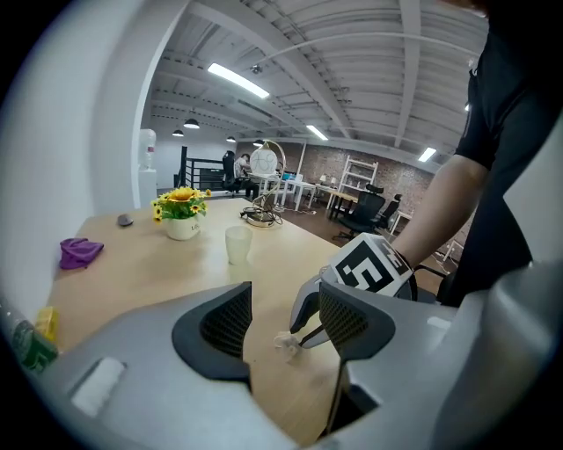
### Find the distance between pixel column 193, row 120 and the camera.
301.0 cm

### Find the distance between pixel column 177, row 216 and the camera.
38.0 cm

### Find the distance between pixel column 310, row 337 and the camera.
15.9 cm

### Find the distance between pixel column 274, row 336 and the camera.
21.1 cm

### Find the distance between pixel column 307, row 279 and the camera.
37.5 cm

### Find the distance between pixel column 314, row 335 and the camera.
15.7 cm

